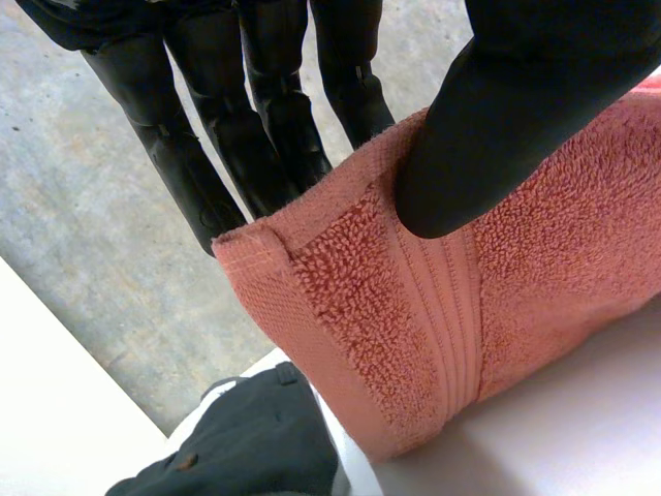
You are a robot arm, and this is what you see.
Question: I want to know how far the point at 134,276 is from the camera. (in metres) A rough figure will do. Number only.
Answer: 0.60

Question: depth from camera for the point at 4,124
(in metres) A rough figure will do. Number only.
Answer: 0.54

Question: Is the point at 70,298 less than 1 m from the camera?
Answer: yes

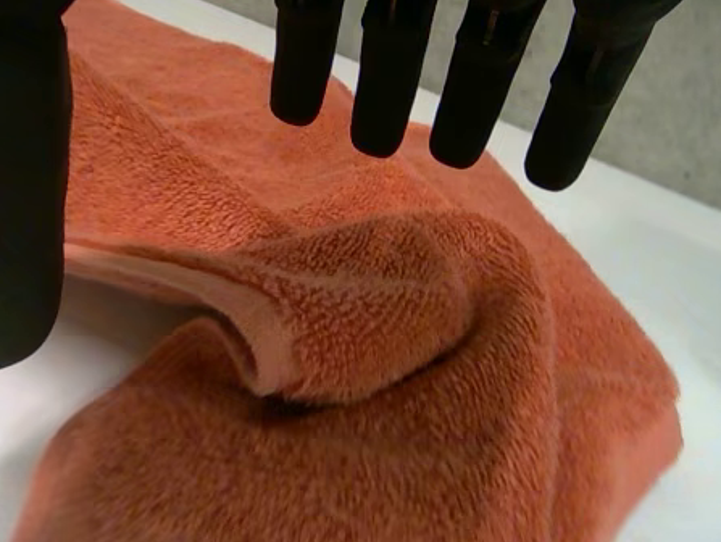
Question: I want to know how far the point at 710,171 is from the camera. (in metres) A rough figure will do. Number only.
Answer: 0.62

Question: depth from camera for the point at 137,310
(in metres) A rough figure will do. Number only.
Answer: 0.20

Question: Is the point at 681,283 less than 0.8 m from the camera?
Answer: yes

